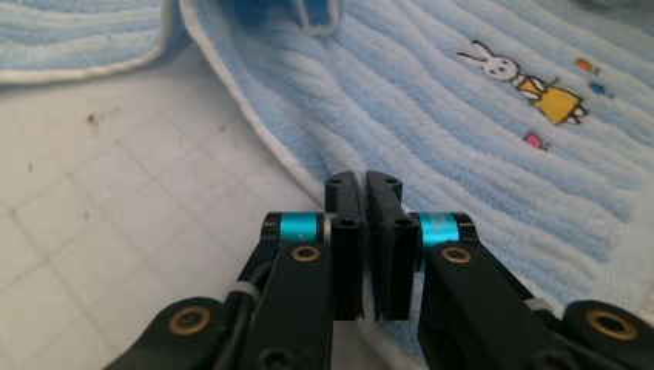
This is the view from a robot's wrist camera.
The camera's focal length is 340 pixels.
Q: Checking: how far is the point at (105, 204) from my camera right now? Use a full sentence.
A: In camera coordinates, the point at (105, 204) has a depth of 11.5 cm.
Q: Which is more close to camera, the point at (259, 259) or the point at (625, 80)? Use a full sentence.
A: Out of the point at (259, 259) and the point at (625, 80), closest to the camera is the point at (259, 259).
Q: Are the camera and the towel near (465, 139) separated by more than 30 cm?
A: Nope
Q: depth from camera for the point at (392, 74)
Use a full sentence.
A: In this image, the depth of the point at (392, 74) is roughly 15.5 cm.
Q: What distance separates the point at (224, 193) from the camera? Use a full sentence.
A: The point at (224, 193) appears at a camera distance of 12.0 cm.
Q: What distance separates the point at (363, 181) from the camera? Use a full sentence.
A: In camera coordinates, the point at (363, 181) has a depth of 10.6 cm.
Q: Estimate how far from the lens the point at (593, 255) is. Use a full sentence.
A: The photo places the point at (593, 255) at a depth of 11.5 cm.
